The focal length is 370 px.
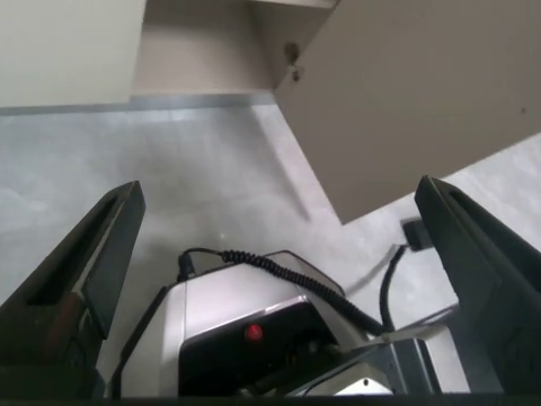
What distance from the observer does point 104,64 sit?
640 millimetres

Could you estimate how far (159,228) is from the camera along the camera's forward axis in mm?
836

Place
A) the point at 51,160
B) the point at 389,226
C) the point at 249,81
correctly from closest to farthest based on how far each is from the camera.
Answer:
the point at 51,160 < the point at 249,81 < the point at 389,226

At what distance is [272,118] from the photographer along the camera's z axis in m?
1.090

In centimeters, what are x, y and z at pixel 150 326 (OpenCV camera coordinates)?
(-18.2, 18.7, 54.5)

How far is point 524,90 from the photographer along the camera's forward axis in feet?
1.755

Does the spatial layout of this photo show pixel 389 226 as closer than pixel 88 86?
No

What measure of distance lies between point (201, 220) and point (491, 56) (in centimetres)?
64.8

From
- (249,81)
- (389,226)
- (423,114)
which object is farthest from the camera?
(389,226)

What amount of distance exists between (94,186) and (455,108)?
28.67 inches

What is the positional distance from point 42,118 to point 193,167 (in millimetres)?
351

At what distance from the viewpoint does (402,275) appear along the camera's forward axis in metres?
1.117

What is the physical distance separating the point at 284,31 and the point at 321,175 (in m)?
0.359

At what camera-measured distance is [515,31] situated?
0.521 meters

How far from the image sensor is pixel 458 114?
2.029 ft

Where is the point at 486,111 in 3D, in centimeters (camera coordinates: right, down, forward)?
(33.2, -14.2, 58.3)

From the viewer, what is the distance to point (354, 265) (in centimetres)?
105.1

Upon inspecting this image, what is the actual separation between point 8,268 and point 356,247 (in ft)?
2.781

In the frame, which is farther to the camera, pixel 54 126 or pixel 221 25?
pixel 221 25

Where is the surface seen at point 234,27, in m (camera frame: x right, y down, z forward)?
(-0.095, -0.457, 0.962)

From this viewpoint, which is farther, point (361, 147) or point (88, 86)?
point (361, 147)

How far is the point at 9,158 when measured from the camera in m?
0.741

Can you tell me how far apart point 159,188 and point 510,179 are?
1411 millimetres
